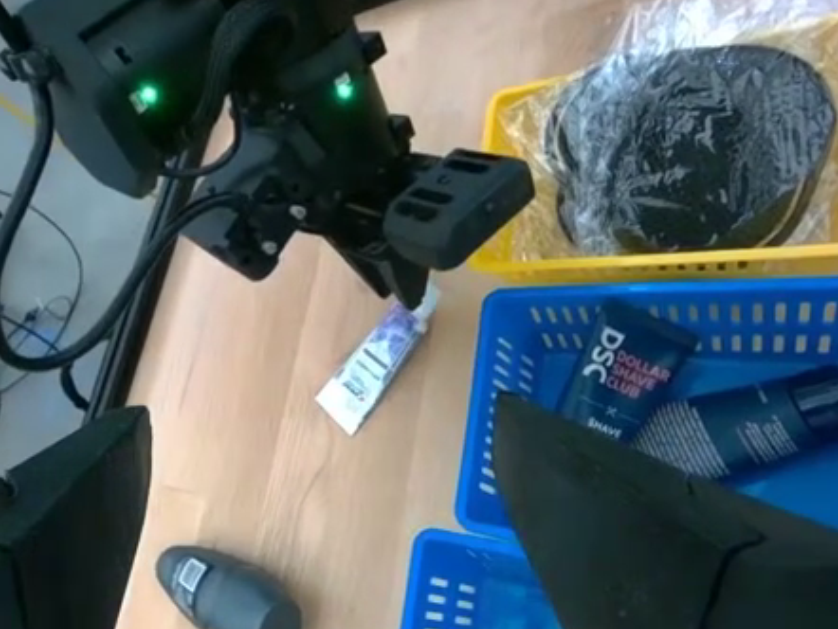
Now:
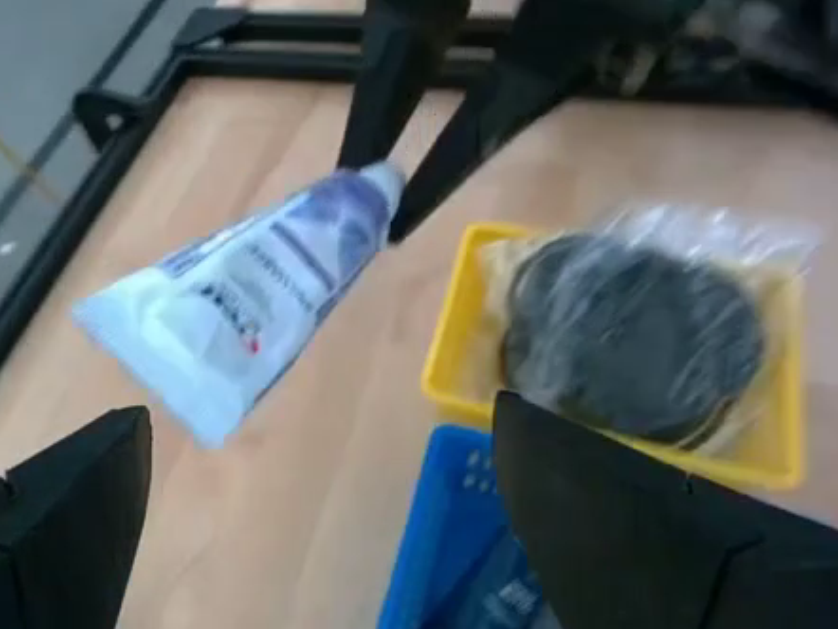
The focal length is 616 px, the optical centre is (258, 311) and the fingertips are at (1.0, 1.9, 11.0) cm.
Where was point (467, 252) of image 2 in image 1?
[494, 120]
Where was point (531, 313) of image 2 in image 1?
[574, 160]
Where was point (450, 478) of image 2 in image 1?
[517, 338]
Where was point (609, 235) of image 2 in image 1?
[625, 53]
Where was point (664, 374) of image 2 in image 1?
[723, 175]
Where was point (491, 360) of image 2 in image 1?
[549, 217]
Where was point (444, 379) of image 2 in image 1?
[498, 250]
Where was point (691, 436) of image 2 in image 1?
[774, 231]
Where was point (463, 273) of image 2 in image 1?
[493, 143]
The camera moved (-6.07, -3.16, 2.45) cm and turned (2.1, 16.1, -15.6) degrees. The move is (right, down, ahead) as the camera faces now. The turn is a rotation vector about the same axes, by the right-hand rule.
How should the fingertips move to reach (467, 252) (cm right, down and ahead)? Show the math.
Match in image 1: (494, 120)
Lens distortion: small
With the camera's turn undone = (494, 120) rotated by (-2.1, -16.1, 15.6) degrees = (347, 199)
Shift in x = 347 − 467 = -120 px
Pixels from centre = 347 − 258 = 89 px
Depth = (focal length × move right − pixels from centre × move ahead) ÷ shift = (616 × (-6.07) − 89 × 2.45) ÷ (-120) = (-3739.12 − 218.05) ÷ (-120) = -3957.17 ÷ (-120) = 33.0 cm
Right of the camera = (x − centre x) × depth ÷ focal length = (467 − 258) × 33.0 ÷ 616 = 11.2 cm
Down from the camera = (y − centre y) × depth ÷ focal length = (252 − 311) × 33.0 ÷ 616 = -3.2 cm
Offset = (right, down, depth) − fingertips = (11.2, -3.2, 33.0) − (1.0, 1.9, 11.0) = (10.2, -5.1, 22.0) cm
Between the fingers? no
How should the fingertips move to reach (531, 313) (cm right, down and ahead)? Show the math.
Match in image 1: (574, 160)
Lens distortion: small
With the camera's turn undone = (574, 160) rotated by (-2.1, -16.1, 15.6) degrees = (401, 256)
Shift in x = 401 − 531 = -130 px
Pixels from centre = 401 − 258 = 143 px
Depth = (focal length × move right − pixels from centre × move ahead) ÷ shift = (616 × (-6.07) − 143 × 2.45) ÷ (-130) = (-3739.12 − 350.35) ÷ (-130) = -4089.47 ÷ (-130) = 31.5 cm
Right of the camera = (x − centre x) × depth ÷ focal length = (531 − 258) × 31.5 ÷ 616 = 14.0 cm
Down from the camera = (y − centre y) × depth ÷ focal length = (313 − 311) × 31.5 ÷ 616 = 0.1 cm
Offset = (right, down, depth) − fingertips = (14.0, 0.1, 31.5) − (1.0, 1.9, 11.0) = (13.0, -1.8, 20.5) cm
Between the fingers? no
